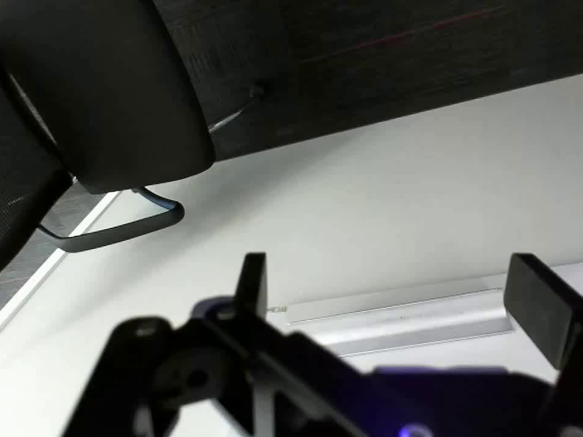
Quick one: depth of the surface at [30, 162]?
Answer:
I'd say 107.5 cm.
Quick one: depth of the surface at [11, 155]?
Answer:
I'd say 103.7 cm.
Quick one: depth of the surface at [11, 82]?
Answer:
I'd say 109.3 cm.
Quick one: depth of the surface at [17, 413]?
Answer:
I'd say 76.8 cm.
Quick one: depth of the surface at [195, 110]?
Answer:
I'd say 102.3 cm.
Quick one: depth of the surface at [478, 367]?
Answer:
I'd say 55.8 cm.
